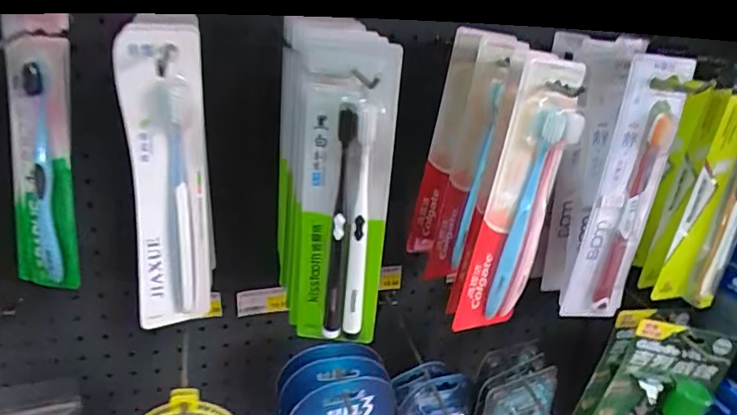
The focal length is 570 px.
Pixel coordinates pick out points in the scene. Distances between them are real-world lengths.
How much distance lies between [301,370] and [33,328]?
318 mm

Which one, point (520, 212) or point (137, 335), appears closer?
point (520, 212)

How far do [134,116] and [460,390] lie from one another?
1.283 feet

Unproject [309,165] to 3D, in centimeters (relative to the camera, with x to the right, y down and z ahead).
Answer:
(-4.4, -3.2, 43.0)

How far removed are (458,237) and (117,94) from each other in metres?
0.317

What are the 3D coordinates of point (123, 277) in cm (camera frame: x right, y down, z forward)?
(-25.5, 7.4, 59.4)

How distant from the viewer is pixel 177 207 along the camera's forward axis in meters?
0.434

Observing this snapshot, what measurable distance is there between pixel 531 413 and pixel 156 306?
0.373 m

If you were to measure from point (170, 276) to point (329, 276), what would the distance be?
130mm

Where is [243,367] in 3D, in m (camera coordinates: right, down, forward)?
(-0.148, 0.189, 0.675)

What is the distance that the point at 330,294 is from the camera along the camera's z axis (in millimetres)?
455

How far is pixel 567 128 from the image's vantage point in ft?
1.401

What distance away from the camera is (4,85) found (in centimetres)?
43.0

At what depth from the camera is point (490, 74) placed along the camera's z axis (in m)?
0.502

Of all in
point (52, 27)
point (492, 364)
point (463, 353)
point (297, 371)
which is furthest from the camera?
point (463, 353)

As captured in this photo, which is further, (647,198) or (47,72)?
(647,198)

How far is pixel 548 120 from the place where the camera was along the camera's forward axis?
41.9 cm

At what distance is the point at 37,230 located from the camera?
1.538 feet

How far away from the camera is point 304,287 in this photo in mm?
471

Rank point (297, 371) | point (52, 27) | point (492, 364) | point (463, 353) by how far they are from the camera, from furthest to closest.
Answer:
1. point (463, 353)
2. point (492, 364)
3. point (297, 371)
4. point (52, 27)

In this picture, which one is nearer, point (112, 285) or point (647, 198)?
point (647, 198)

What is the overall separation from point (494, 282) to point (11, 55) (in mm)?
409

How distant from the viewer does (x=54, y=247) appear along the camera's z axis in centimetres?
47.1
